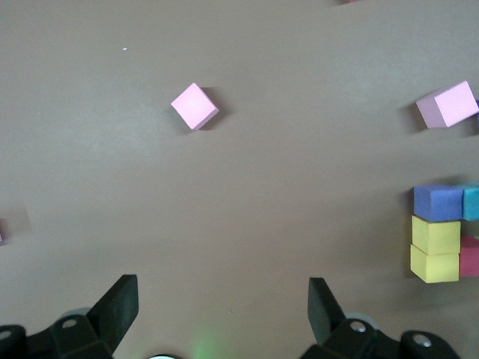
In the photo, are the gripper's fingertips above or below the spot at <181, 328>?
above
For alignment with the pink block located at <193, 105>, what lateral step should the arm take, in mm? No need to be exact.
80 millimeters to the left
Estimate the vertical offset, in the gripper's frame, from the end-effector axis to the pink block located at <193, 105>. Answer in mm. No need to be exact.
173 millimeters up
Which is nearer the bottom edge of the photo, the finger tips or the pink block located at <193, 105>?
the finger tips
